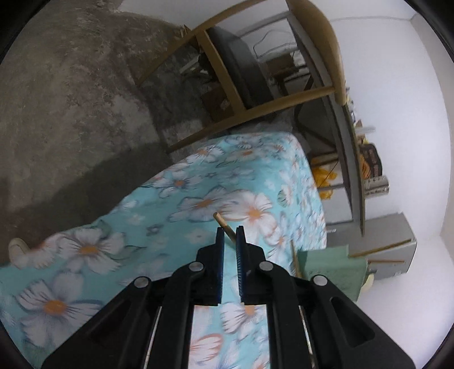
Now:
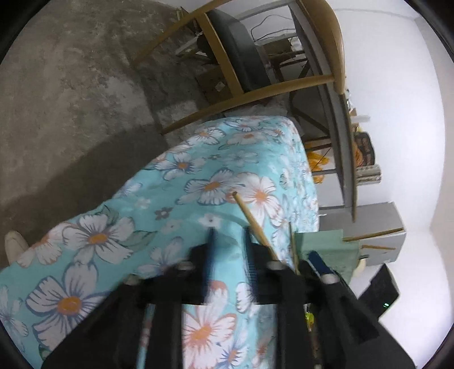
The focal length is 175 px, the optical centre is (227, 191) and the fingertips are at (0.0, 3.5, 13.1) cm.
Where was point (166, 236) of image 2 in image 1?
[154, 252]
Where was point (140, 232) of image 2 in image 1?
[130, 247]
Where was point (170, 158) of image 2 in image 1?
[168, 176]
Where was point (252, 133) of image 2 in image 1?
[252, 150]
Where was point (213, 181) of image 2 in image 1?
[206, 198]
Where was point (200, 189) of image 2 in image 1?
[192, 207]
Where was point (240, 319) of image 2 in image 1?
[227, 340]
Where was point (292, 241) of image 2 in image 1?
[294, 260]
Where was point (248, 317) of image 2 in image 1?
[238, 338]
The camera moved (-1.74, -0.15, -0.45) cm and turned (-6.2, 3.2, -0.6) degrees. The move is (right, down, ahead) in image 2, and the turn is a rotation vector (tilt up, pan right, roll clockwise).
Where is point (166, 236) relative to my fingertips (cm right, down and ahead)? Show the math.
Match in image 1: (154, 252)
Lens distortion: too large to triangulate
Depth by eye ~ 12.7 cm
Right of the camera ~ -4.7 cm
Down from the camera ~ 3.5 cm
From the fingertips = (right, down, depth) - fingertips = (-4.7, 3.5, 12.7) - (0.0, 3.5, 13.1) = (-4.7, 0.0, -0.4) cm
Is that point where the fingertips would close? maybe
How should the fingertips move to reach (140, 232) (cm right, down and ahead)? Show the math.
Match in image 1: (130, 247)
Lens distortion: too large to triangulate
Depth by eye ~ 13.3 cm
Right of the camera ~ -7.4 cm
Down from the camera ~ 3.5 cm
From the fingertips = (right, down, depth) - fingertips = (-7.4, 3.5, 13.3) - (0.0, 3.5, 13.1) = (-7.4, 0.0, 0.2) cm
Is that point where the fingertips would close? no
